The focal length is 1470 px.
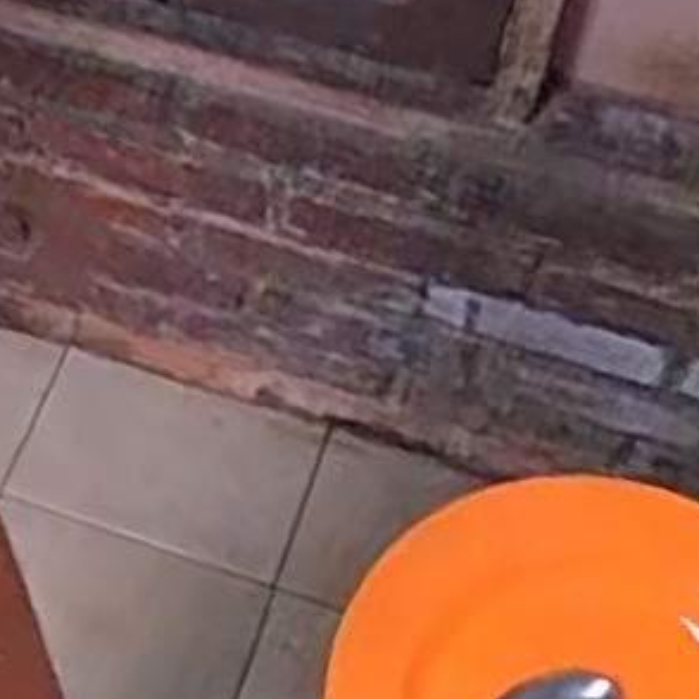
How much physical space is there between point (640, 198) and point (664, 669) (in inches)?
22.84

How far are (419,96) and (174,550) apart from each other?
0.543 m

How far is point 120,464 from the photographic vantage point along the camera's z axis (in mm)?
1468

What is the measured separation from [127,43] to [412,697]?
720 millimetres

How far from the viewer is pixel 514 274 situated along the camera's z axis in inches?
48.86

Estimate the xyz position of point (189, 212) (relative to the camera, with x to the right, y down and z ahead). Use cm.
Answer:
(-14.1, -12.1, 129.1)

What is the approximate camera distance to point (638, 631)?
614mm

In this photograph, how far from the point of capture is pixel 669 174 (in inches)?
44.20

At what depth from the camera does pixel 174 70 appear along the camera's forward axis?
3.858 feet

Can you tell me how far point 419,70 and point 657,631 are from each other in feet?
1.989

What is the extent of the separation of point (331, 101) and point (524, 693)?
64.9 cm

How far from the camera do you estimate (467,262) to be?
1242 millimetres

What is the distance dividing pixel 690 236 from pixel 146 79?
44.1 cm

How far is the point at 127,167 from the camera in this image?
1.257 metres

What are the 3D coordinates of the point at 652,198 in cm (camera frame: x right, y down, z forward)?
(22.2, -11.2, 112.8)

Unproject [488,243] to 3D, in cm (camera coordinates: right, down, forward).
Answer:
(11.1, -8.6, 122.1)

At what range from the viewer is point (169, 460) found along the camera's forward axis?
4.838ft

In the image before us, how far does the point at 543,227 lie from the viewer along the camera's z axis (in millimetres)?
1188
